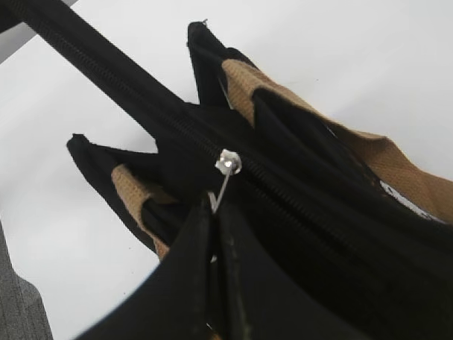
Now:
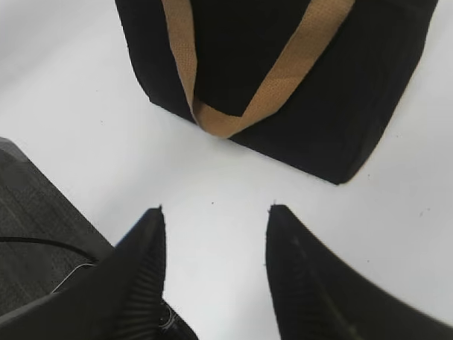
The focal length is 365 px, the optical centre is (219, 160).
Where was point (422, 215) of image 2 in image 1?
out of view
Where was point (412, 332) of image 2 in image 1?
on the gripper
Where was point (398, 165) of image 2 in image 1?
out of view
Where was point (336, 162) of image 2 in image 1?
out of view
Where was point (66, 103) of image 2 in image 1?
[86, 252]
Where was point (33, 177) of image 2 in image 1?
hidden
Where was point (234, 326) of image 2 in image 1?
out of view
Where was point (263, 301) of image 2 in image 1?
out of view
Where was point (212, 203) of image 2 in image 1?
out of view
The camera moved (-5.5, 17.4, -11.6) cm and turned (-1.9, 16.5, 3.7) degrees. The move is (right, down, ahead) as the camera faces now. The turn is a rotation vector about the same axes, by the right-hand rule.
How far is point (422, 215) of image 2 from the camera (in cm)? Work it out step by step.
Same point in image 1: out of view, so can't triangulate
Depth by eye ~ 35.5 cm
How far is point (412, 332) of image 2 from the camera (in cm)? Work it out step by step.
Same point in image 1: it moves with the camera, so can't triangulate
Depth by eye ~ 5.9 cm
